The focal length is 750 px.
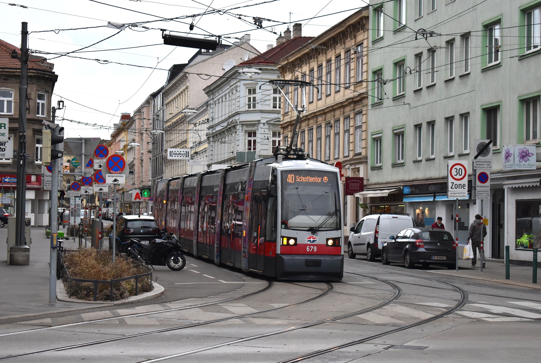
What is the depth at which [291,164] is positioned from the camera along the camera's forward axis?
1947 cm

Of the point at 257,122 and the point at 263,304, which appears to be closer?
the point at 263,304

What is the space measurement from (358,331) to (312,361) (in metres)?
2.55

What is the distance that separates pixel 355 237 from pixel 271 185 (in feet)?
44.3

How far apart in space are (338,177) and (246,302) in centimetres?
592

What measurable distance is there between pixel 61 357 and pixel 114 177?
39.7 ft

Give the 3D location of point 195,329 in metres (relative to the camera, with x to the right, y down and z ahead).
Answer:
(-1.11, 2.17, 11.06)

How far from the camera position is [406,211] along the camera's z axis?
125ft

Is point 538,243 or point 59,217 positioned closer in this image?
point 538,243

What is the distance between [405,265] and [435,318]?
14.3 metres

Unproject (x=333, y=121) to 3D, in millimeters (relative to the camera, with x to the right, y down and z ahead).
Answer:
(3987, -3799, 47562)

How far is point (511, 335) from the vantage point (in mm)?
10414

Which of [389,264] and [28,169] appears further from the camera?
[28,169]

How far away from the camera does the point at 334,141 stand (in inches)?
1881

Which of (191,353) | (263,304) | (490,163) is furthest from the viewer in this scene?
(490,163)

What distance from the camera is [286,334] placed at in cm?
1048

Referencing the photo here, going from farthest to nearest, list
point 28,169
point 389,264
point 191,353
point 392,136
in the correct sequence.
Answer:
point 28,169
point 392,136
point 389,264
point 191,353

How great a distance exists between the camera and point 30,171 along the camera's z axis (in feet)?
202

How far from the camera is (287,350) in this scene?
360 inches

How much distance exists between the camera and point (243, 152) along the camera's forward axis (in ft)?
218

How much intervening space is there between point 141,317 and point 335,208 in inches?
319

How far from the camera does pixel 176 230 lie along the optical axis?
33.1 m

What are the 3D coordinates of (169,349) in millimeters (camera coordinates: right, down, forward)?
(-1239, 2051, 9203)
